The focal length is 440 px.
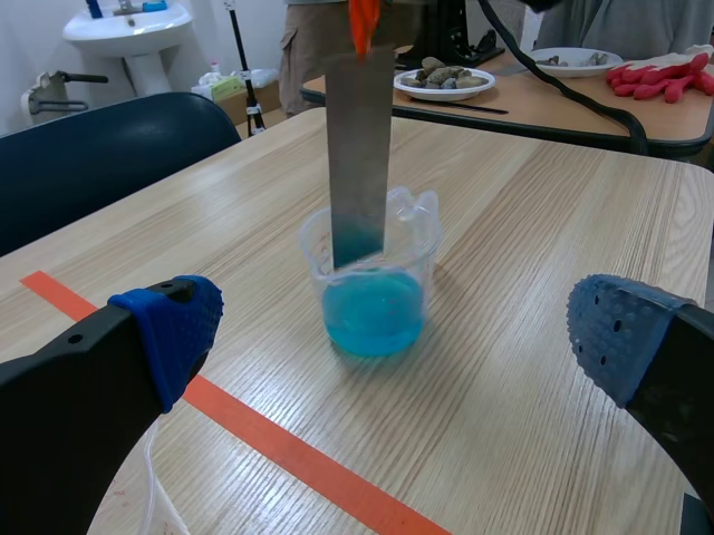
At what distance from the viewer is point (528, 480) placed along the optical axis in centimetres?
23.7

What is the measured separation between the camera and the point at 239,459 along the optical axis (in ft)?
0.845

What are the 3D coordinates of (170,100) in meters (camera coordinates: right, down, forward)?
(-0.285, -0.265, 0.654)

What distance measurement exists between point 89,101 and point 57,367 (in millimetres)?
2667

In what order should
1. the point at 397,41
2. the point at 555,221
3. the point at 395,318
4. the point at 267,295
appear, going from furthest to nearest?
the point at 397,41
the point at 555,221
the point at 267,295
the point at 395,318

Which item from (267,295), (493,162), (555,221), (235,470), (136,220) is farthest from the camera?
(493,162)

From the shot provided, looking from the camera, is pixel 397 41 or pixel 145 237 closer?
pixel 145 237

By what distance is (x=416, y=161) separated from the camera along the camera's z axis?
57.1cm

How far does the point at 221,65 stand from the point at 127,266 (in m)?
2.157

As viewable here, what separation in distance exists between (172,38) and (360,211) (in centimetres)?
221.3

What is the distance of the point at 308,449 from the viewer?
10.21 inches

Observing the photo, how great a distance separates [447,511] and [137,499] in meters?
0.171

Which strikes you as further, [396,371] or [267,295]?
[267,295]

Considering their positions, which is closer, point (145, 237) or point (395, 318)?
point (395, 318)

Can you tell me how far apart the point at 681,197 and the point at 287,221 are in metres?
0.415

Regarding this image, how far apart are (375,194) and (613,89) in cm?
67.4

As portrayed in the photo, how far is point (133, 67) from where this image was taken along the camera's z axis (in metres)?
2.125

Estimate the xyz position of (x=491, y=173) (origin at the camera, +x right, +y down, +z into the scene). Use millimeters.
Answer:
(158, -125, 526)

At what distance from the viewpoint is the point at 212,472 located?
0.830 ft

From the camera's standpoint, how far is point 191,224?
48.1 cm

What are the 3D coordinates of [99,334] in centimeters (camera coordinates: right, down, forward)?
(-4.4, 1.0, 7.3)

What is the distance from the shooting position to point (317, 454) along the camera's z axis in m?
0.257

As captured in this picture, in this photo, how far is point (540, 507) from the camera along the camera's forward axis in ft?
0.739
